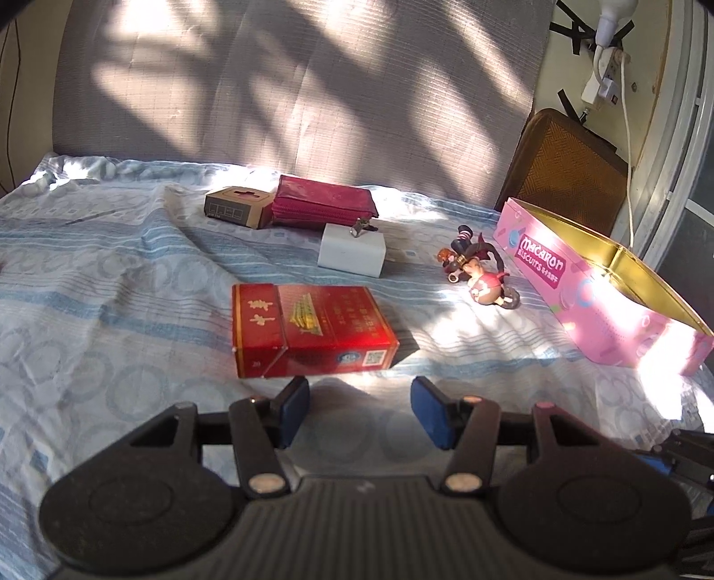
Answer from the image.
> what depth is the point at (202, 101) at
~35.6 centimeters.
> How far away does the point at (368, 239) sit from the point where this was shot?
~28.1 centimeters.
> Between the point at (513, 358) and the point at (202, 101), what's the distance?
~48.3 centimeters.
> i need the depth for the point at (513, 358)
~23.2 centimeters.
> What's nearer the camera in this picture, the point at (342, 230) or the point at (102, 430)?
The point at (102, 430).
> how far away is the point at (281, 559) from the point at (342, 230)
~26.7 centimeters.
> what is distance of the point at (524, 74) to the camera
~39.9 centimeters.
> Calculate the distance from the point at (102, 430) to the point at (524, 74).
~64.7 centimeters.
